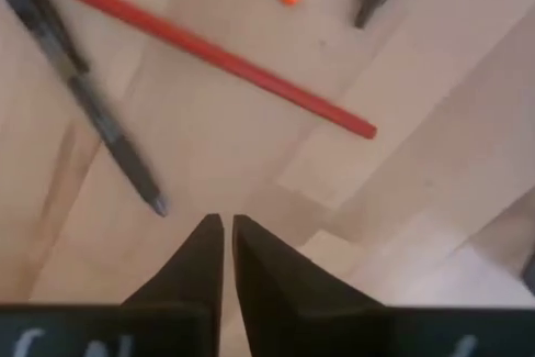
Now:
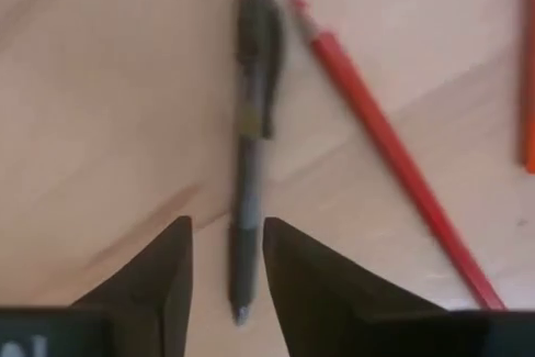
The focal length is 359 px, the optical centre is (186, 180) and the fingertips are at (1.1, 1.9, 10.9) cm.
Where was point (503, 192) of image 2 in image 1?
[285, 26]
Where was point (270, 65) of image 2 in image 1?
[51, 21]
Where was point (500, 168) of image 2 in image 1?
[269, 7]
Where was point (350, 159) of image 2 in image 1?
[159, 59]
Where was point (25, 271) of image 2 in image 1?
[7, 238]
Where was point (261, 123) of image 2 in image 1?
[74, 65]
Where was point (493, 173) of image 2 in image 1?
[266, 14]
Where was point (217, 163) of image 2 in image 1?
[69, 105]
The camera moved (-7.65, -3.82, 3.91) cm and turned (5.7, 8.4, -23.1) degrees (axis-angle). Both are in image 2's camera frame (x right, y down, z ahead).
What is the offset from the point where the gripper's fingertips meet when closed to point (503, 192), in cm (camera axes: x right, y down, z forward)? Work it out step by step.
Same point in image 1: (285, 26)
Lens distortion: small
With the camera's turn undone = (285, 26) rotated by (-5.7, -8.4, 23.1) degrees = (271, 108)
Shift in x = 271 - 503 = -232 px
Pixels from centre = 271 - 186 = 85 px
Depth = (focal length × move right - pixels from centre × move ahead) / shift = (359 × (-7.65) - 85 × 3.91) / (-232) = (-2746.35 - 332.35) / (-232) = -3078.7 / (-232) = 13.3 cm
Right of the camera ≈ 11.9 cm
Down from the camera ≈ 0.5 cm
From the fingertips = (right, down, depth) - fingertips = (11.9, 0.5, 13.3) - (1.1, 1.9, 10.9) = (10.8, -1.4, 2.4) cm
Between the fingers? no
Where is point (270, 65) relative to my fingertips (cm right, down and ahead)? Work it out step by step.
Same point in image 1: (51, 21)
Lens distortion: small
With the camera's turn undone = (51, 21) rotated by (-5.7, -8.4, 23.1) degrees = (65, 4)
Shift in x = 65 - 270 = -205 px
Pixels from centre = 65 - 186 = -121 px
Depth = (focal length × move right - pixels from centre × move ahead) / shift = (359 × (-7.65) - (-121) × 3.91) / (-205) = (-2746.35 - (-473.11)) / (-205) = -2273.24 / (-205) = 11.1 cm
Right of the camera = (x - centre x) × depth / focal length = (270 - 186) × 11.1 / 359 = 2.6 cm
Down from the camera = (y - centre y) × depth / focal length = (65 - 180) × 11.1 / 359 = -3.6 cm
From the fingertips = (right, down, depth) - fingertips = (2.6, -3.6, 11.1) - (1.1, 1.9, 10.9) = (1.5, -5.5, 0.2) cm
Between the fingers? no
